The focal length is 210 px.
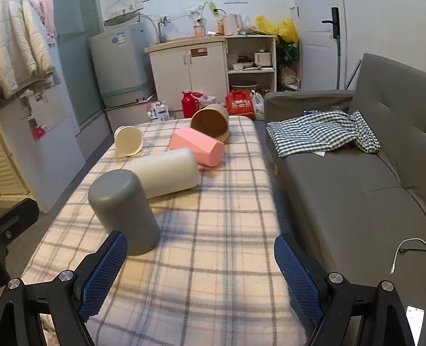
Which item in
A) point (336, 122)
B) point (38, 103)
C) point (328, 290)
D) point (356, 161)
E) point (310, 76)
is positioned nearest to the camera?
point (328, 290)

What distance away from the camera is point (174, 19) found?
1.757m

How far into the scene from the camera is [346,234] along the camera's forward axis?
0.455 m

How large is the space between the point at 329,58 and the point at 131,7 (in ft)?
6.821

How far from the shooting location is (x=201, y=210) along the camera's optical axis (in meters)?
0.312

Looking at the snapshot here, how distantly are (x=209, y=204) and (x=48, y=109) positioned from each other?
4.798 ft

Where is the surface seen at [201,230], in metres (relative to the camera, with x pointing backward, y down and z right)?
(-0.280, 0.081, -0.016)

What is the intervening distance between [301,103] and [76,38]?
6.418 ft

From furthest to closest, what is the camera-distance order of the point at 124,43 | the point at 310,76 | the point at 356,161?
the point at 310,76, the point at 124,43, the point at 356,161

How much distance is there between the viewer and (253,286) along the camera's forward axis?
0.676 feet

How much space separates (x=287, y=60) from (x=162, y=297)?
2.179 metres

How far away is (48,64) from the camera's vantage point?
74.1 centimetres

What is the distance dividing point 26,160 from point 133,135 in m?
1.026

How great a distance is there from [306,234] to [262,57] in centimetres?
183.8

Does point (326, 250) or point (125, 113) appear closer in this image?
point (326, 250)

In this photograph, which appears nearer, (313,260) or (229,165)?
(313,260)

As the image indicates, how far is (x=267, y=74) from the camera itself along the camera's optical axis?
1.940 m

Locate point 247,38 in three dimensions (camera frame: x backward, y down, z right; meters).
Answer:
(-1.765, -1.363, 0.367)

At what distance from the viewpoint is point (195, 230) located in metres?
0.283

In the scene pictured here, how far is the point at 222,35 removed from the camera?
1695 mm

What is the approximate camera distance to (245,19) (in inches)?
63.29

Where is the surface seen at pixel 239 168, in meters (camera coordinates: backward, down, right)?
(-0.391, -0.007, 0.051)

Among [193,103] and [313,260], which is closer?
[313,260]
